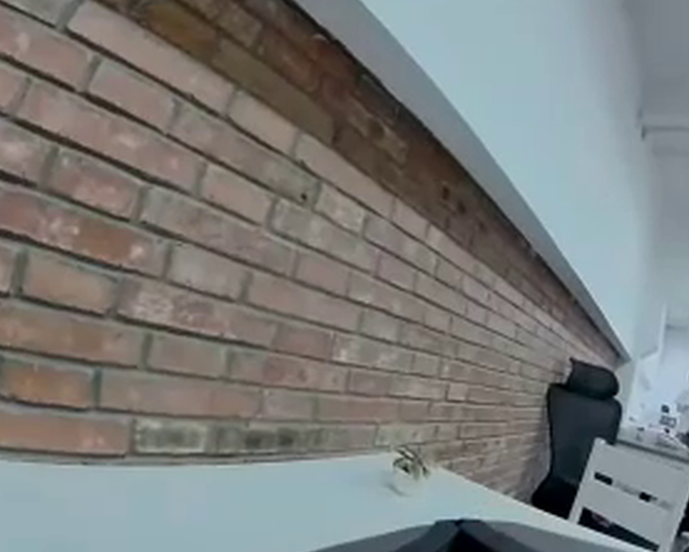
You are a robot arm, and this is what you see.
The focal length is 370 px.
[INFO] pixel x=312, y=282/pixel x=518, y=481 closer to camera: pixel x=312, y=282
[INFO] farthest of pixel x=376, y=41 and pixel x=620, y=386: pixel x=620, y=386
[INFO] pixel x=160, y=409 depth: 49.0 cm
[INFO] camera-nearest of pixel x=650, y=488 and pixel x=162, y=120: pixel x=162, y=120
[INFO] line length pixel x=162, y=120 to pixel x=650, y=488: 134.5 cm
